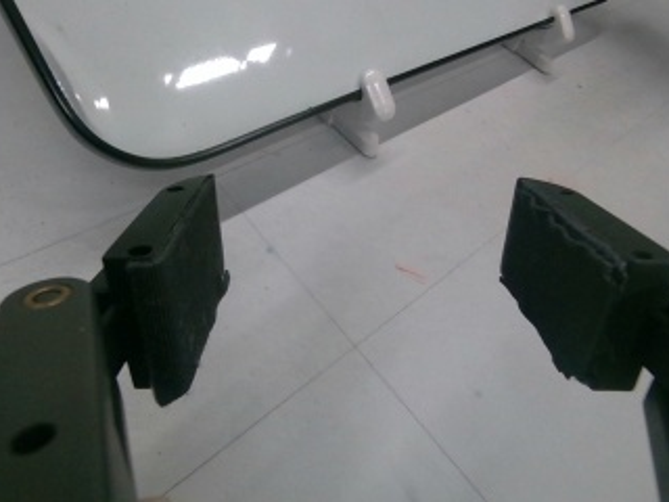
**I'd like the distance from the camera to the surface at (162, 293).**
76 mm

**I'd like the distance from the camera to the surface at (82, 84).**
134 mm

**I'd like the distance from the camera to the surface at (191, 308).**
88 mm

